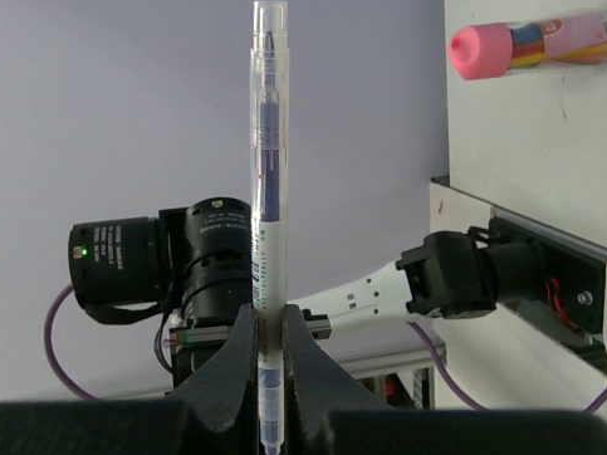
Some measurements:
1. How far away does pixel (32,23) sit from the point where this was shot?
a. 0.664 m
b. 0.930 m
a
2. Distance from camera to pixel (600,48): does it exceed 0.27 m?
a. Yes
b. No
a
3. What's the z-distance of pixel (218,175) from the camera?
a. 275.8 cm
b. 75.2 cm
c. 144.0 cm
b
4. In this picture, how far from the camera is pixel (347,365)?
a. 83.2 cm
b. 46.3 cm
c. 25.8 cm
a
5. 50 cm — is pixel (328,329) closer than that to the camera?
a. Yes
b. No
a
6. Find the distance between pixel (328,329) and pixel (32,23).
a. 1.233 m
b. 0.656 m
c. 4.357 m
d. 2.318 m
b
